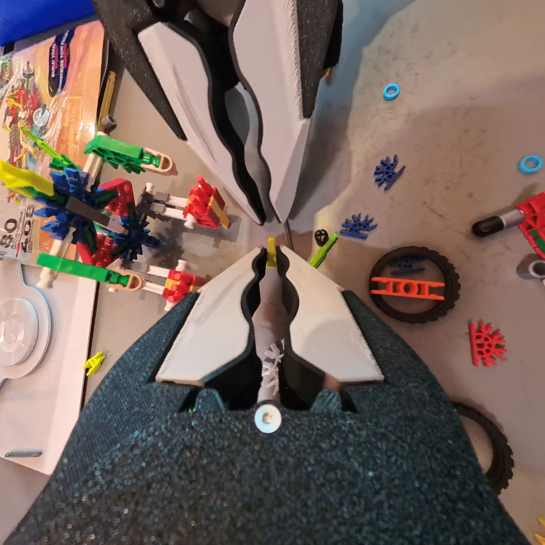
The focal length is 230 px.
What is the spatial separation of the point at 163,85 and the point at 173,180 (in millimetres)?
98

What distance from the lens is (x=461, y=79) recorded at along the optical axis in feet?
0.467

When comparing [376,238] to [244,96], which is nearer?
[376,238]

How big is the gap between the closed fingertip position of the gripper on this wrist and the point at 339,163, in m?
0.076

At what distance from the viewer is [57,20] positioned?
25.8 cm

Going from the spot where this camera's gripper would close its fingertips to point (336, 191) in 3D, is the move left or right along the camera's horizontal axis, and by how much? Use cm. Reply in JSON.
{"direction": "right", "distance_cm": 4.3}

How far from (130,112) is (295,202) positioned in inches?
7.53

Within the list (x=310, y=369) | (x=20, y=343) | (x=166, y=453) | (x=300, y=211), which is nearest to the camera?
(x=166, y=453)

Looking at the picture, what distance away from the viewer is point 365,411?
0.184 feet

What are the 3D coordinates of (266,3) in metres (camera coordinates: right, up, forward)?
(-0.002, 0.091, 0.077)

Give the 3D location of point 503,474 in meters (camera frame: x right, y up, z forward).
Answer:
(0.113, -0.098, 0.111)

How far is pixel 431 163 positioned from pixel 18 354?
1.191ft

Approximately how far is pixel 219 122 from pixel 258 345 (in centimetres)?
13.4

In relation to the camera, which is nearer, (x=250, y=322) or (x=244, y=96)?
(x=250, y=322)

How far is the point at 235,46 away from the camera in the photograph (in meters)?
0.088

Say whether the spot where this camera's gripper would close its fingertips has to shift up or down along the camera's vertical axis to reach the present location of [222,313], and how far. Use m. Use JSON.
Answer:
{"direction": "down", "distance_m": 0.031}

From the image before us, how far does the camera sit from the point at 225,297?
9.2cm

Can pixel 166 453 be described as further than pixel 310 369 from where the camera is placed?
No

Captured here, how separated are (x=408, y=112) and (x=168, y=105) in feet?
0.479

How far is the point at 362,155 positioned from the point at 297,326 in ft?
0.437

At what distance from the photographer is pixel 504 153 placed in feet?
0.432

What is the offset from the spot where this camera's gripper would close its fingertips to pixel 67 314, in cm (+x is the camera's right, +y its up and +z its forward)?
(-18.5, -5.3, 5.5)

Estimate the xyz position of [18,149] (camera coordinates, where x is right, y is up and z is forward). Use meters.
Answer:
(-0.278, 0.134, 0.250)

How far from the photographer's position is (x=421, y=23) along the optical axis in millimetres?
152

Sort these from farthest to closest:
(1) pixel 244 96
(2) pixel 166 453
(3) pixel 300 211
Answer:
1. (1) pixel 244 96
2. (3) pixel 300 211
3. (2) pixel 166 453

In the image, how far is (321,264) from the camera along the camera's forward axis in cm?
15.4

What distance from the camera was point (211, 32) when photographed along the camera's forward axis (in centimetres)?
10.3
